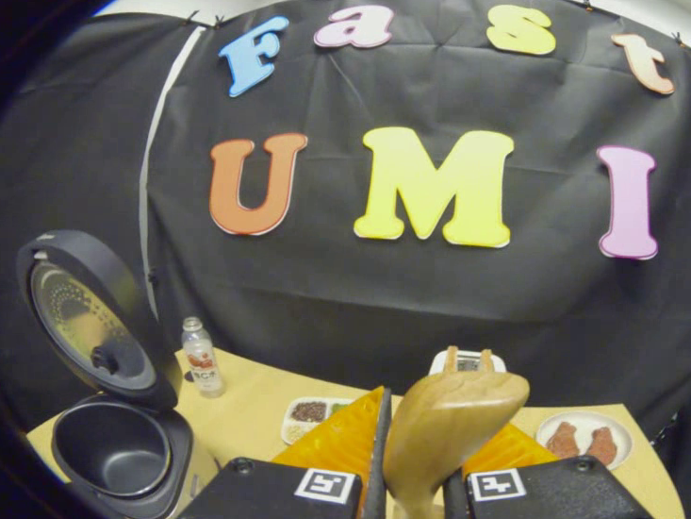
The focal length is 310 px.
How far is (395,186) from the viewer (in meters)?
0.677

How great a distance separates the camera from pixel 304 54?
716mm

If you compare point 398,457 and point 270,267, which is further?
point 270,267

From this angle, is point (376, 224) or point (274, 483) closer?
point (274, 483)

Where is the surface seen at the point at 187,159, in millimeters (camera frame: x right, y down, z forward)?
(-527, -359, 841)

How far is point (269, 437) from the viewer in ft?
1.493

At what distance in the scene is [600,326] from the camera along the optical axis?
50.5cm

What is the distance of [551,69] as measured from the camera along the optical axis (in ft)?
1.671

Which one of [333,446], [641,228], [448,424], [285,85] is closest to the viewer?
[448,424]

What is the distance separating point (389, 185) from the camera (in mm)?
682

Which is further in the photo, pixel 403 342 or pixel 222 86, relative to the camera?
pixel 222 86

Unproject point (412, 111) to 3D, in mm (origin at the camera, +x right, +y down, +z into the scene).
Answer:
(145, -413, 655)

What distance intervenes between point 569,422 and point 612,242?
45.5 centimetres

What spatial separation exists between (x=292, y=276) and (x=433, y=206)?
39.0cm

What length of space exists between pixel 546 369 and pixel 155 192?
1.322 metres

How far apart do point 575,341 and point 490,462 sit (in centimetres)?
68.3

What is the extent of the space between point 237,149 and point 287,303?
1.639 ft

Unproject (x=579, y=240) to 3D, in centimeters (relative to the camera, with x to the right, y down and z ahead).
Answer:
(50.3, -5.6, 52.0)

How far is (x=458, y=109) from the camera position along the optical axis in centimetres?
61.8

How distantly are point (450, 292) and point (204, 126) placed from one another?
0.913 meters

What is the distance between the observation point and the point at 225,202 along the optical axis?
79.1 cm

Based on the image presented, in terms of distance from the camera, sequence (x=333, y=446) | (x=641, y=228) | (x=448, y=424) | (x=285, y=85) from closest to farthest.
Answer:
(x=448, y=424)
(x=333, y=446)
(x=641, y=228)
(x=285, y=85)

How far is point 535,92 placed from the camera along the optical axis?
540 mm
